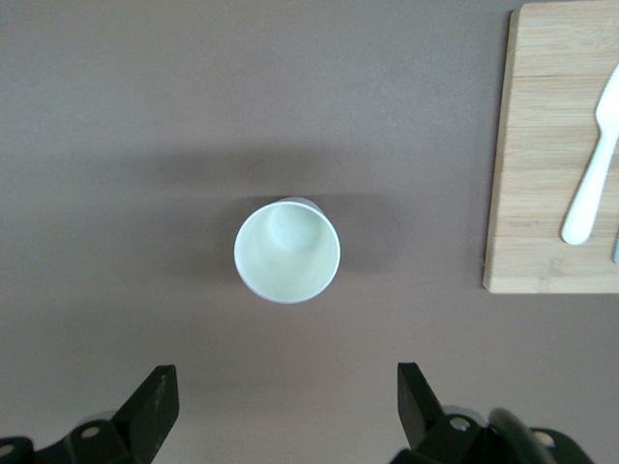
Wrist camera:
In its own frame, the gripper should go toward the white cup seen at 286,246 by one centimetre to the left and three centimetres up.
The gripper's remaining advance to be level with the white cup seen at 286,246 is nineteen centimetres.
